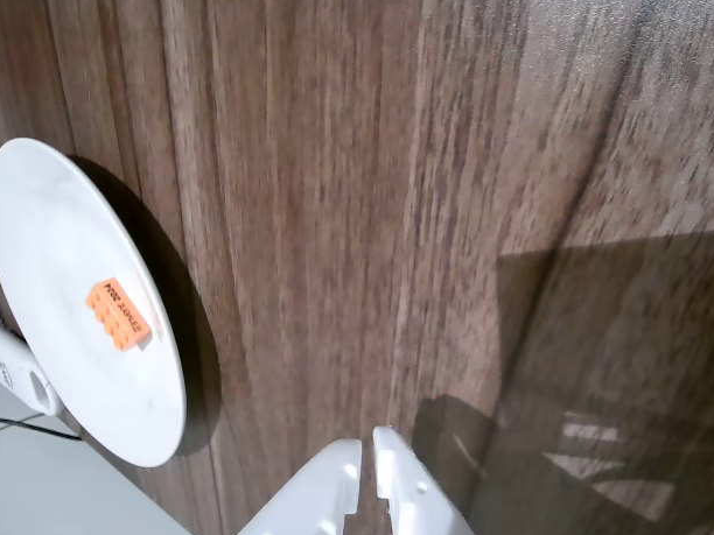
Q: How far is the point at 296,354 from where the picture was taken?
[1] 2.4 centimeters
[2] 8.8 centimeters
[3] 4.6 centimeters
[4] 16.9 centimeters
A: [4]
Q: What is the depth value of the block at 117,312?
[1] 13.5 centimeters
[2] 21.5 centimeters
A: [2]
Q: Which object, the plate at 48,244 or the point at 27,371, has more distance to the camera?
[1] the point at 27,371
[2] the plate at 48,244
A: [1]
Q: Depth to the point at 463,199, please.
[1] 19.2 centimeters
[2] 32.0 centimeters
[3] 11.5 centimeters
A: [3]
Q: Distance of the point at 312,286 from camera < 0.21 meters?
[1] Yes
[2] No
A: [1]
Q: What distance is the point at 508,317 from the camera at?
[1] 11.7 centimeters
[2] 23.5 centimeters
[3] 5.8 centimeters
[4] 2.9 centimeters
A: [1]
